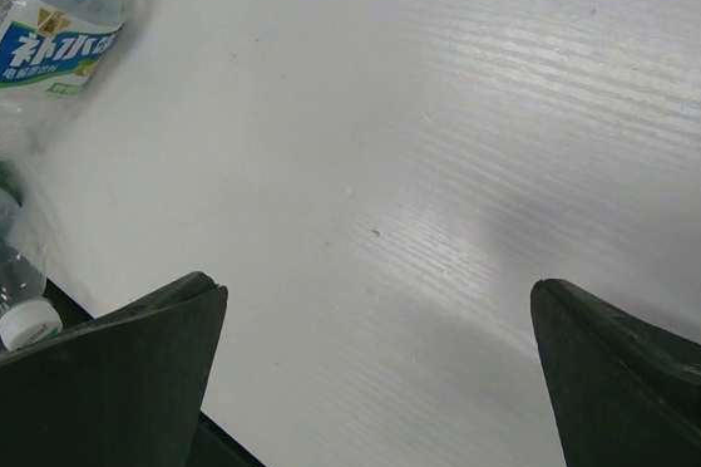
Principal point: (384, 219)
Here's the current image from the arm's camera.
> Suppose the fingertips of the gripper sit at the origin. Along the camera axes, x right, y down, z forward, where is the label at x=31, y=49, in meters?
(-0.192, -0.112, 0.146)
